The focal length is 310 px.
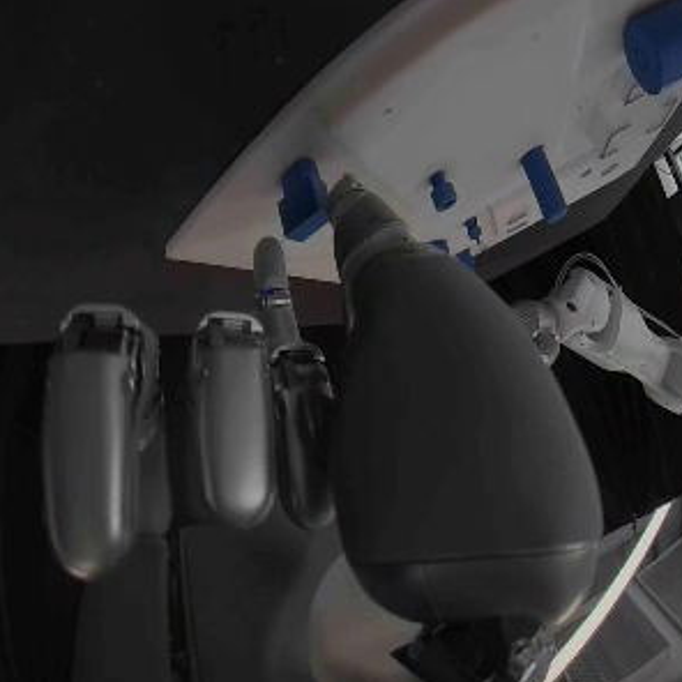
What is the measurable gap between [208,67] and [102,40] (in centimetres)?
3.6

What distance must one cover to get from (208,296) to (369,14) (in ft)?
0.688

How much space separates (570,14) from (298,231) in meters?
0.132

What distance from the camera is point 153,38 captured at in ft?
0.206

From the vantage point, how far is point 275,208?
159 millimetres

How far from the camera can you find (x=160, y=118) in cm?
8.9

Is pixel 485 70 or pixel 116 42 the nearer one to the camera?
pixel 116 42

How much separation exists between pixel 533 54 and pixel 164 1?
128 millimetres

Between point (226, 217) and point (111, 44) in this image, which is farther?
point (226, 217)

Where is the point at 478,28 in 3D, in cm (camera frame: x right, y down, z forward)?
(4.4, -7.8, 7.2)

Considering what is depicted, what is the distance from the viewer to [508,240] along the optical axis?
0.429 m

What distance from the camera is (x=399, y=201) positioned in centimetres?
19.7

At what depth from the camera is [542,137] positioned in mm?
142

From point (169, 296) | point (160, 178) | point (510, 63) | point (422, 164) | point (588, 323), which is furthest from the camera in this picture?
point (588, 323)

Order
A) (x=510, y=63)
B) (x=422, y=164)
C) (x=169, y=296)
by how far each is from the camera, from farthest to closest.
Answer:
1. (x=169, y=296)
2. (x=422, y=164)
3. (x=510, y=63)

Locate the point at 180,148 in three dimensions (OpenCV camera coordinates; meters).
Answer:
(-0.066, -0.062, 0.105)

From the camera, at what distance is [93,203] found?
0.351 ft

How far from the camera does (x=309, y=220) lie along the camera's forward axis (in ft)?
0.413

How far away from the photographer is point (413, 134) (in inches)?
4.56

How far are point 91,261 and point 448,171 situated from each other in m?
0.207

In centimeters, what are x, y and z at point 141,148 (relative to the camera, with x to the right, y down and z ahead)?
(-7.9, -5.9, 9.6)

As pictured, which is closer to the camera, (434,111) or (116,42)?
(116,42)
